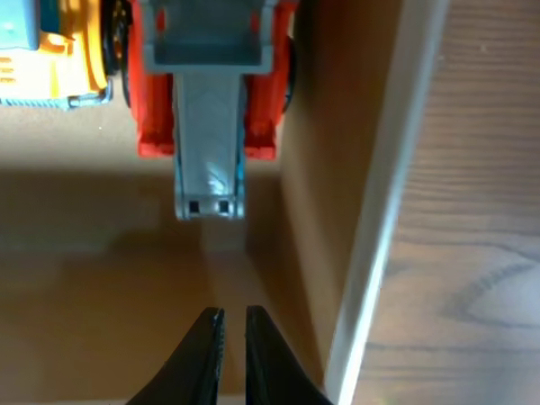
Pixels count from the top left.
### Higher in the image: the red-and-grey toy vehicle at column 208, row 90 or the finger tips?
the red-and-grey toy vehicle at column 208, row 90

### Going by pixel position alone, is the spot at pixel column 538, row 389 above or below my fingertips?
below

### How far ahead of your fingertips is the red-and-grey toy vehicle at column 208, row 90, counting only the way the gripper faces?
around 4 cm

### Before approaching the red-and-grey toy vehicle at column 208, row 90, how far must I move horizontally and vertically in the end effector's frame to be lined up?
1 cm to the left; 6 cm up

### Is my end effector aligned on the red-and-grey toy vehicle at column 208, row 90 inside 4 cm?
no

